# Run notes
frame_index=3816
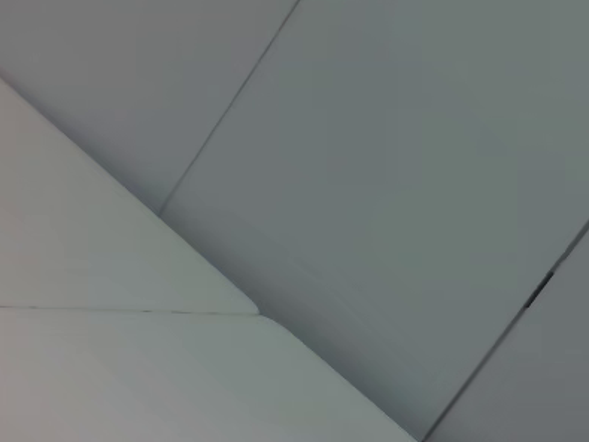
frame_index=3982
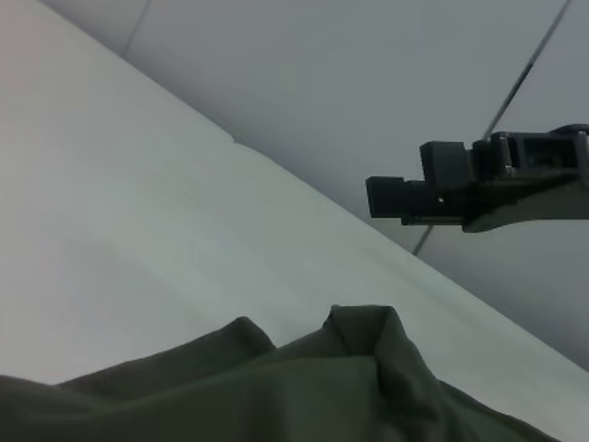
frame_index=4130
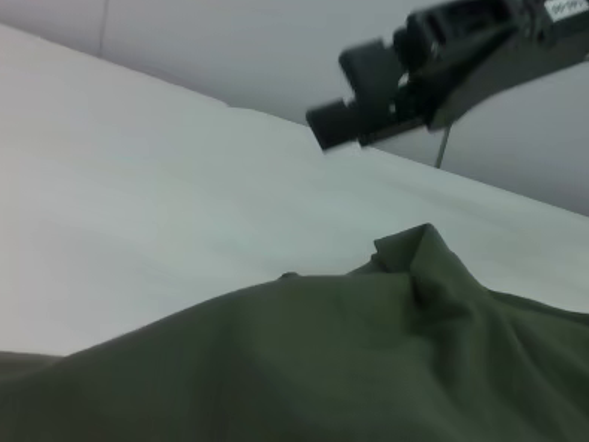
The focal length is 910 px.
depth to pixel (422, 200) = 69.9 centimeters
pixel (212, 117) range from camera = 81.6 centimeters
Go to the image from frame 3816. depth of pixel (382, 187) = 93.9 centimeters
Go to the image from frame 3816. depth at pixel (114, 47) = 107.9 centimeters
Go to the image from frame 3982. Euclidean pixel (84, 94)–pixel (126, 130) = 6.2 centimeters
